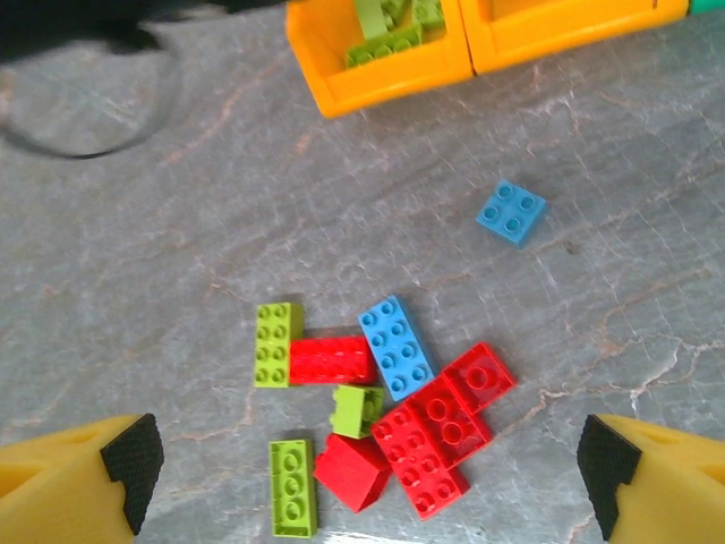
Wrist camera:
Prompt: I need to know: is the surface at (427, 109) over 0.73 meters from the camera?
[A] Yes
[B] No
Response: [B] No

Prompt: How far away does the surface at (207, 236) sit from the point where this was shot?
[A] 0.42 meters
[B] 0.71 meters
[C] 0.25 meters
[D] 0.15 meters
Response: [A] 0.42 meters

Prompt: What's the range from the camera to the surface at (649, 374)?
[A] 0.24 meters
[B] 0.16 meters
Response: [A] 0.24 meters

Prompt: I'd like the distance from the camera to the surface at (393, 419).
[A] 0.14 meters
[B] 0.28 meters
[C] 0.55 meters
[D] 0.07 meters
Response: [B] 0.28 meters

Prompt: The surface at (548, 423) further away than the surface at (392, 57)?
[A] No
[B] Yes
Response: [A] No

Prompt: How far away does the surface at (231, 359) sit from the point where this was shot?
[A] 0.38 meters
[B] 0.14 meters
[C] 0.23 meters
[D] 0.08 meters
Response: [A] 0.38 meters

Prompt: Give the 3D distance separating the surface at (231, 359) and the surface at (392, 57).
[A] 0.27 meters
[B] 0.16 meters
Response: [A] 0.27 meters

